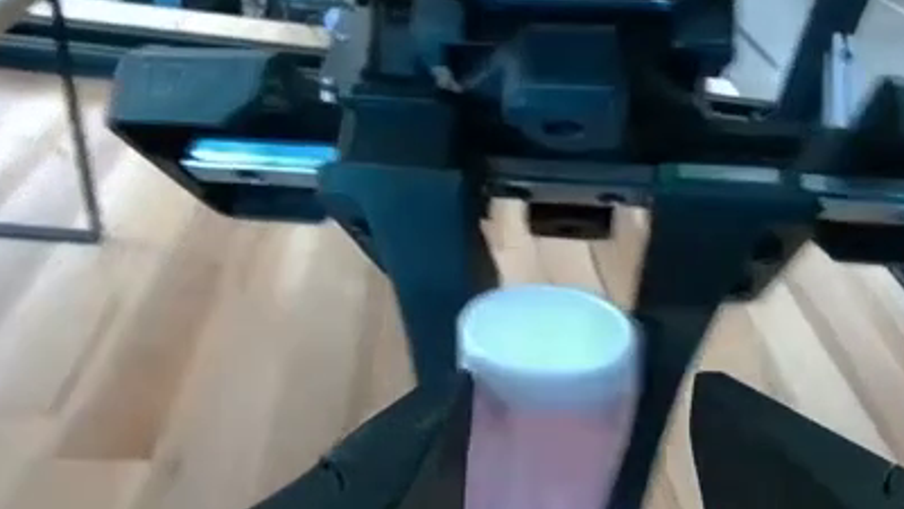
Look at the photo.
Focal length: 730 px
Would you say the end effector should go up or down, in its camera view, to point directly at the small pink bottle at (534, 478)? down
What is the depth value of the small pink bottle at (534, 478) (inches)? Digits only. 4.7
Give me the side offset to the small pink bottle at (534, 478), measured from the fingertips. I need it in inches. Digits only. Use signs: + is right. -0.3
